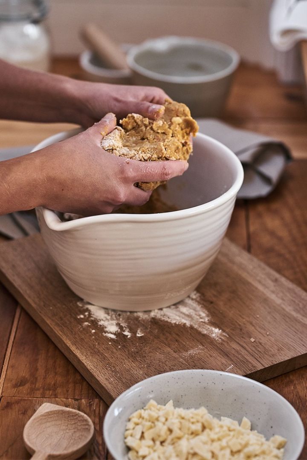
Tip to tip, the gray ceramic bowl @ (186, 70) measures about 0.18 metres.
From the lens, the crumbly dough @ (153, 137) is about 0.98 metres away.
